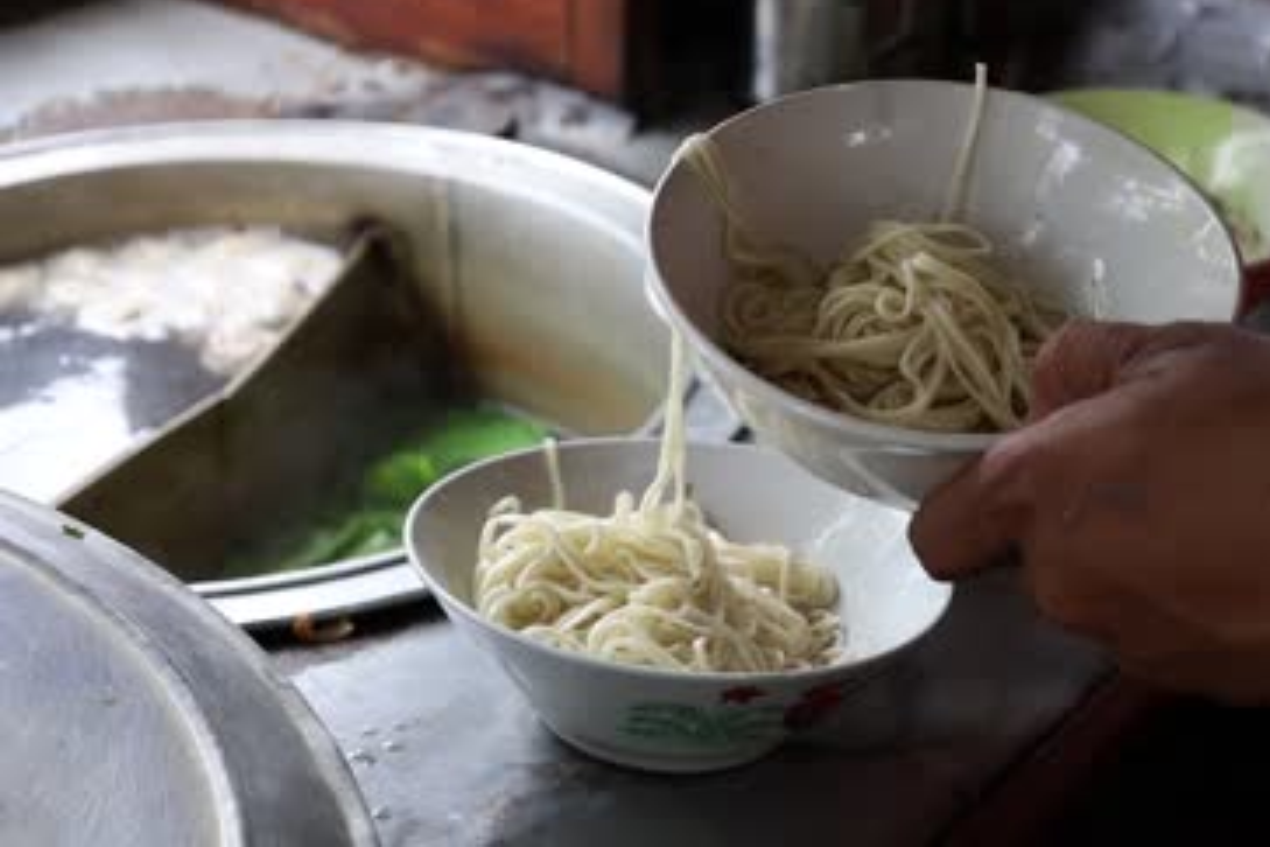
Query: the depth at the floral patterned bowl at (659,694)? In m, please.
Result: 0.87
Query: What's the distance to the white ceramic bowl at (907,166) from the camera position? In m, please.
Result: 0.94
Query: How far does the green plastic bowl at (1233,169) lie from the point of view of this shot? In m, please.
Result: 1.27
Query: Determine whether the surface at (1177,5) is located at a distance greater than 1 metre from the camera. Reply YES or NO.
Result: YES
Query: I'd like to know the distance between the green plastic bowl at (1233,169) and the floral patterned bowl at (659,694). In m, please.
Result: 0.48
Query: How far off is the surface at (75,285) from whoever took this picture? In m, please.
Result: 1.20
